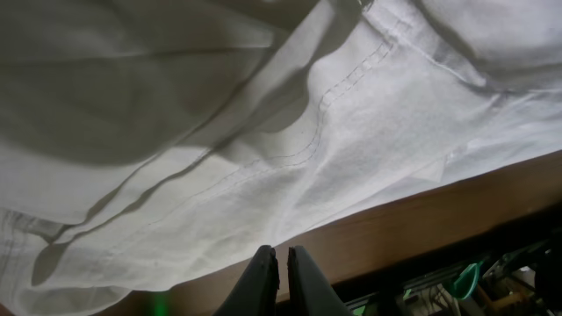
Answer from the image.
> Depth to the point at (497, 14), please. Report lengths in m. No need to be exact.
0.13 m
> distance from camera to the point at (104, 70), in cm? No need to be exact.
10 cm
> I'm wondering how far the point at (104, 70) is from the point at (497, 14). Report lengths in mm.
173 mm
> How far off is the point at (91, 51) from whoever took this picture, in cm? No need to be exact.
10 cm
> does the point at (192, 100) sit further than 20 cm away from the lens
nope
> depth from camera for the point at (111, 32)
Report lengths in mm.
96 mm
